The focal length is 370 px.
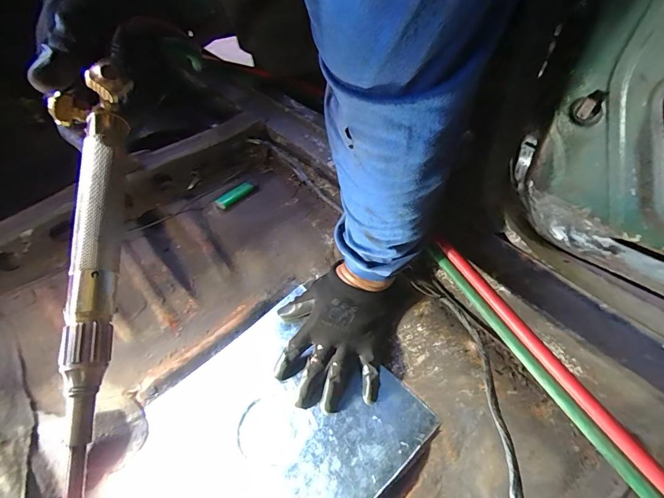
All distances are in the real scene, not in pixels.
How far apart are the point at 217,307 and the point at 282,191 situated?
0.236 meters

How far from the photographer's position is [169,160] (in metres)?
0.643

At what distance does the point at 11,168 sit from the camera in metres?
0.862

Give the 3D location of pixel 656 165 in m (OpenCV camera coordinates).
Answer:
(0.244, -0.062, 0.281)

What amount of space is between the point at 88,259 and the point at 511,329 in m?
0.354

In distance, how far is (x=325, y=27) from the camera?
0.719 ft

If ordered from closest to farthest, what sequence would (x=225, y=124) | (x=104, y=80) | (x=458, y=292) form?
(x=104, y=80) < (x=458, y=292) < (x=225, y=124)

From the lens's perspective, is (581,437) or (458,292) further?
(458,292)

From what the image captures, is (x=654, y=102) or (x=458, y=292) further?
(x=458, y=292)

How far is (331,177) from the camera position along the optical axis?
1.904 feet

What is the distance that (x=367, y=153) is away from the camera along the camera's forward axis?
10.52 inches

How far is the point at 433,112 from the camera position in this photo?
0.226 m

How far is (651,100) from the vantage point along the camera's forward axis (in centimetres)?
25.3

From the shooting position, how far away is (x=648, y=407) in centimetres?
34.2

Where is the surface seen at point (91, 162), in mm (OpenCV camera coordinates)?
(-169, -61, 264)

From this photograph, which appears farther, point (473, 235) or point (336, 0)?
point (473, 235)

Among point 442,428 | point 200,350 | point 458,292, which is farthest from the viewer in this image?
point 200,350

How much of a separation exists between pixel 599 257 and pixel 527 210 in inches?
3.11

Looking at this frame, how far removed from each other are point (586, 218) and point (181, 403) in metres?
0.660

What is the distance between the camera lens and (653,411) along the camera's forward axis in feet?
1.116

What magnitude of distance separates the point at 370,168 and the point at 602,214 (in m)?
0.219

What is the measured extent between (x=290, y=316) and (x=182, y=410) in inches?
11.95

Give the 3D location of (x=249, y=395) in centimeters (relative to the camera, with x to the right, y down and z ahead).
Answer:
(-17.1, 30.1, 77.4)
